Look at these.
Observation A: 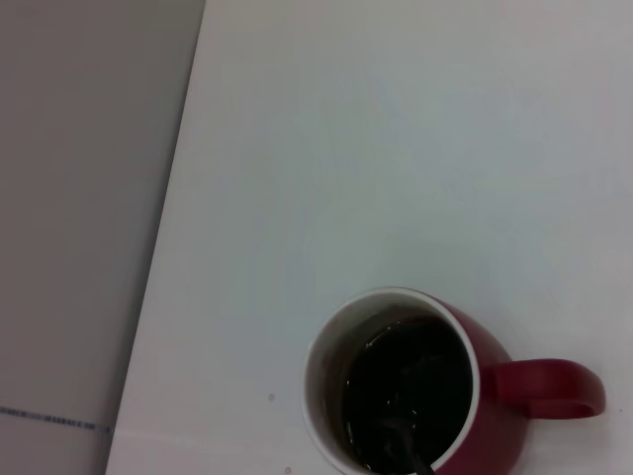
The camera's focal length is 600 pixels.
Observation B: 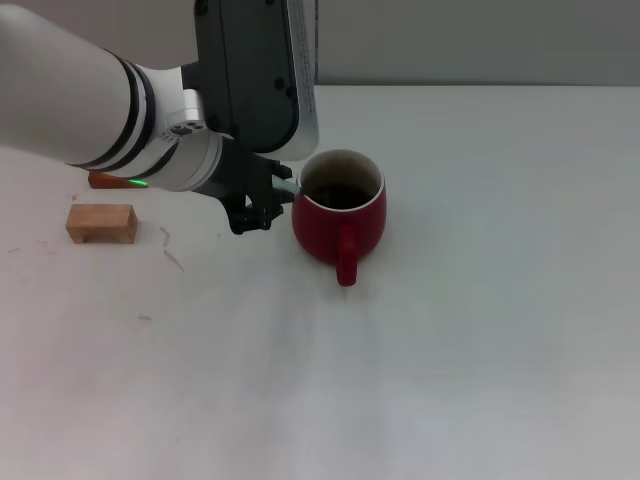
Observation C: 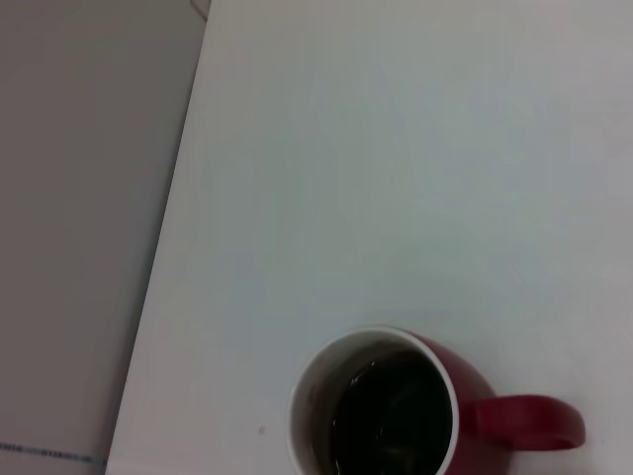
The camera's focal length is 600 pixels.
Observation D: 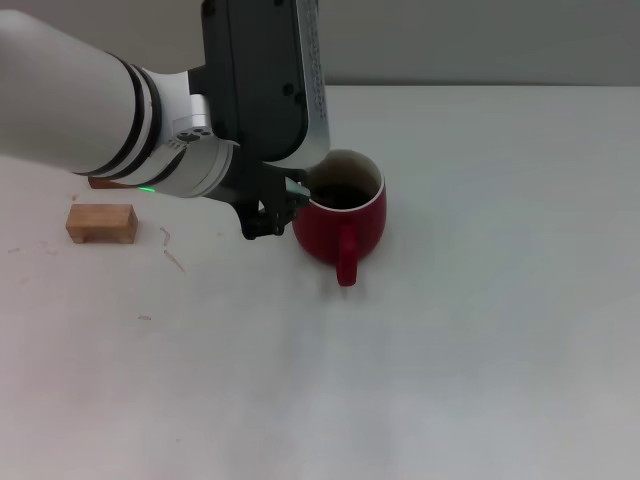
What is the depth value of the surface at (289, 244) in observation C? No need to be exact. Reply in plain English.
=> Relative to the camera, the surface at (289, 244) in observation C sits at a depth of 17 inches.
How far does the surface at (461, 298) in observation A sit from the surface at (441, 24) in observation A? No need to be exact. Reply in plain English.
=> The segment joining the surface at (441, 24) in observation A and the surface at (461, 298) in observation A has a length of 8 inches.
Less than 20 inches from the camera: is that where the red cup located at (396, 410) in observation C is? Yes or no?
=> Yes.
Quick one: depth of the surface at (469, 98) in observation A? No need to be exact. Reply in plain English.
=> The camera sees the surface at (469, 98) in observation A at a depth of 15 inches.
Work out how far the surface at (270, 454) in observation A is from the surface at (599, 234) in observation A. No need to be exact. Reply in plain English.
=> A string stretched from the surface at (270, 454) in observation A to the surface at (599, 234) in observation A would measure 9 inches.
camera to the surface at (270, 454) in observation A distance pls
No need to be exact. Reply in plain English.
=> The camera sees the surface at (270, 454) in observation A at a depth of 14 inches.
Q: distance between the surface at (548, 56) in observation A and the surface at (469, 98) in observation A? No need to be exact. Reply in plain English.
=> The Euclidean distance from the surface at (548, 56) in observation A to the surface at (469, 98) in observation A measures 2 inches.
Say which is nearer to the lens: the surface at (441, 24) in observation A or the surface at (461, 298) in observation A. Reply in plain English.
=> Of the two, the surface at (441, 24) in observation A and the surface at (461, 298) in observation A, the one nearest the camera is the surface at (461, 298) in observation A.
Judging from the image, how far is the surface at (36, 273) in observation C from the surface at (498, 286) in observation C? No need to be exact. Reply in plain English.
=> Between the surface at (36, 273) in observation C and the surface at (498, 286) in observation C, the distance is 11 inches.
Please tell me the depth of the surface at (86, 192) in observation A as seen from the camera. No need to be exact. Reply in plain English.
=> The camera's distance to the surface at (86, 192) in observation A comes out to 16 inches.
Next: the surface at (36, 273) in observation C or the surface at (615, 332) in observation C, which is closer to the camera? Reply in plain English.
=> The surface at (36, 273) in observation C and the surface at (615, 332) in observation C differ in depth, and the closer of them is the surface at (615, 332) in observation C.
